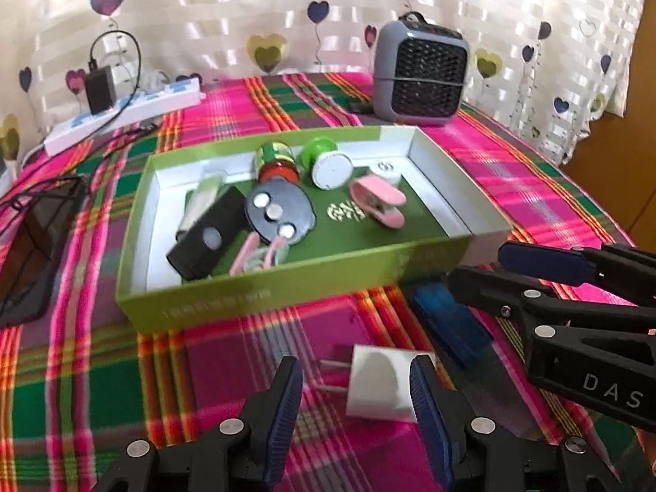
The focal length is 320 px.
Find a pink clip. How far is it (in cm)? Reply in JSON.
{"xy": [375, 196], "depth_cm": 21.6}
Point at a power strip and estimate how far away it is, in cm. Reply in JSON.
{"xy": [181, 95], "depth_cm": 33.7}
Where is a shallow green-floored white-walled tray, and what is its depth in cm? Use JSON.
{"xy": [453, 225], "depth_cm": 23.9}
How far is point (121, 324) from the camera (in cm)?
15.3
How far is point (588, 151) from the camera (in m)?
0.75
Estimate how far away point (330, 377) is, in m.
0.15
